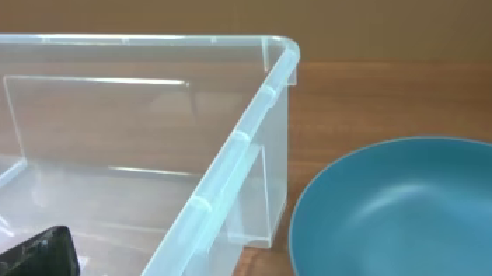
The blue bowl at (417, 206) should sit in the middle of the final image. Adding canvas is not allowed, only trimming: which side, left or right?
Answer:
left
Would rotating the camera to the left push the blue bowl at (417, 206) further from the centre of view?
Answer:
yes
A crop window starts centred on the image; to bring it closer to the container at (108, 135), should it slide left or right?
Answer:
left
